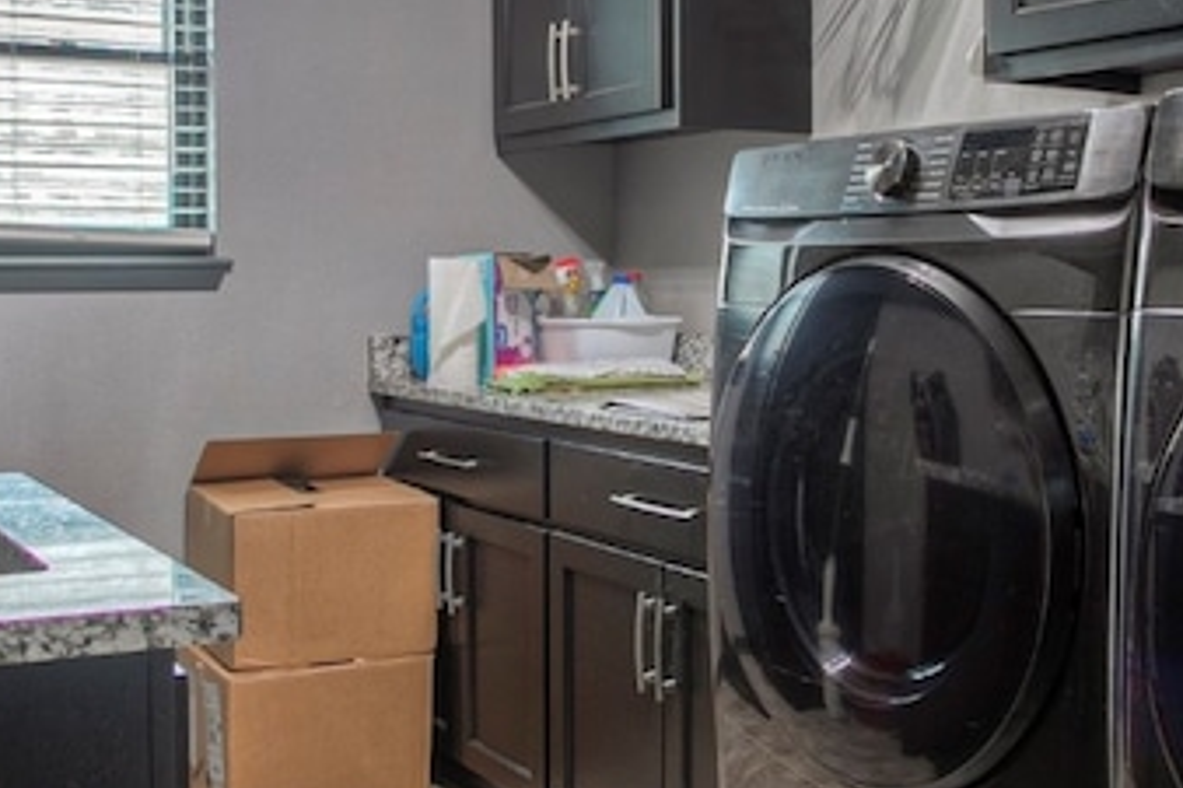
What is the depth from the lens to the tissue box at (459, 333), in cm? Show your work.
Edge pixels: (459, 256), (459, 392)
True span across the view ~ 31.9 cm
Span in the image = 392 - 256 = 136 px
Focal length ~ 1730 px
Distance = focal length * true span / span in the image = 1730 * 31.9 / 136 = 405.8 cm
